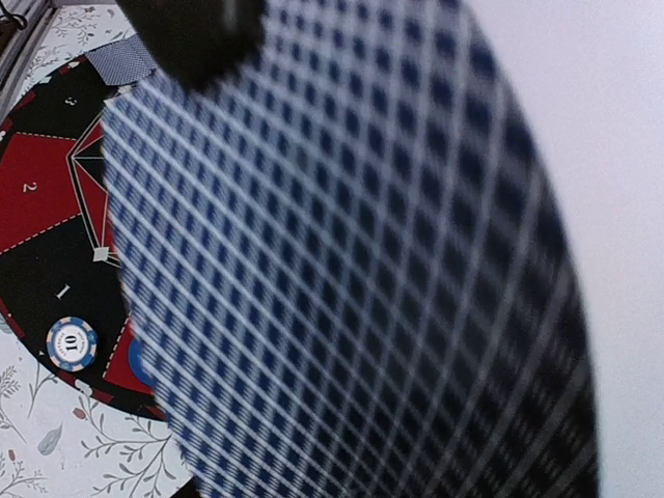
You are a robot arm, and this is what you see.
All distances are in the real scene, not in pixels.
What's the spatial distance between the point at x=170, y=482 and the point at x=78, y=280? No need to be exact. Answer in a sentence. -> Going straight from the point at x=170, y=482 to the point at x=78, y=280 covers 17cm.
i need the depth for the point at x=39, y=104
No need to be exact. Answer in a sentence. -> The camera is separated from the point at x=39, y=104 by 27cm.
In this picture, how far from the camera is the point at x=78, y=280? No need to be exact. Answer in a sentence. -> The depth of the point at x=78, y=280 is 23cm.
